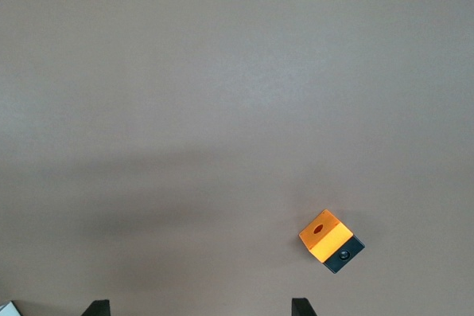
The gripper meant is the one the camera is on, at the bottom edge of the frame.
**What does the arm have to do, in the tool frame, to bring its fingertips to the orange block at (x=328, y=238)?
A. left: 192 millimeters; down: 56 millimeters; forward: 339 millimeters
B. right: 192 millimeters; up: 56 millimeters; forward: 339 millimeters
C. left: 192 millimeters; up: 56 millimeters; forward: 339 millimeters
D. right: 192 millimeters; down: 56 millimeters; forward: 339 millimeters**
D.

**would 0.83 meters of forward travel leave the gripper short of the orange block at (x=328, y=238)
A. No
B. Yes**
A.

